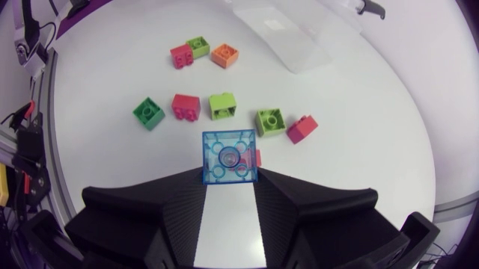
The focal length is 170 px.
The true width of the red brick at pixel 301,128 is 2.4 cm.
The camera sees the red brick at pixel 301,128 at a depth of 20.2 cm.
